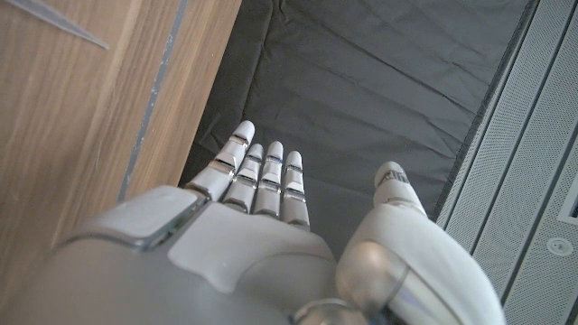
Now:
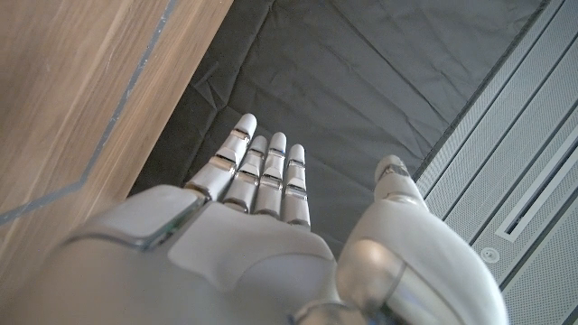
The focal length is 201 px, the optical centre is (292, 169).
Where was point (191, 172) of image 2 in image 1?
hidden
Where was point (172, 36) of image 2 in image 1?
[167, 104]
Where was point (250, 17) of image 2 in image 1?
[244, 61]
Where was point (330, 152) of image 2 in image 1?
[351, 174]
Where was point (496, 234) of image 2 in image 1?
[559, 220]
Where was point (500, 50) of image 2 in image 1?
[512, 24]
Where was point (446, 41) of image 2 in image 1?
[451, 31]
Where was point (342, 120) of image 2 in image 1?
[358, 138]
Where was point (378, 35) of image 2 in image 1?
[378, 44]
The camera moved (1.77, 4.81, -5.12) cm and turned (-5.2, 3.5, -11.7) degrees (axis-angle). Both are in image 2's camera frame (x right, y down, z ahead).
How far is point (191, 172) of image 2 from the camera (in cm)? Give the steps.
Match in image 1: hidden, so can't triangulate
Depth by eye ~ 63.0 cm
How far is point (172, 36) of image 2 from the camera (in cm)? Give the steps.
Match in image 1: (167, 104)
Lens distortion: small, but non-square pixels can throw off triangulation
Depth by eye ~ 33.4 cm
